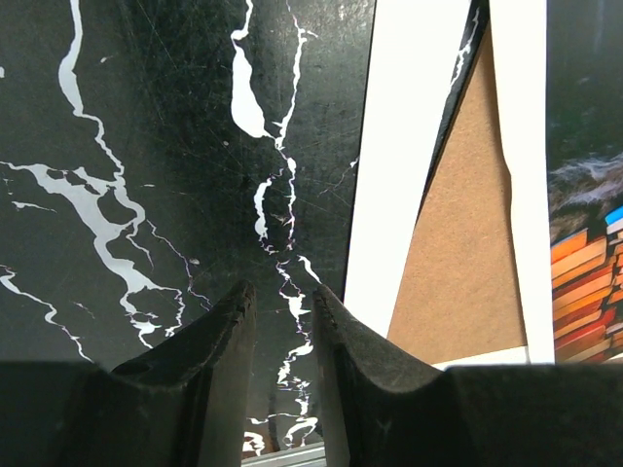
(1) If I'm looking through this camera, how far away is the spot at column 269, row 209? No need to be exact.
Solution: 145 mm
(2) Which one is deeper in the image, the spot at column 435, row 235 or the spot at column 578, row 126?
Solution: the spot at column 435, row 235
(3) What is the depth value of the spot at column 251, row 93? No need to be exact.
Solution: 115 mm
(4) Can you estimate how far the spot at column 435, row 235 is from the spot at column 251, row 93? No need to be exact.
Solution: 97 mm
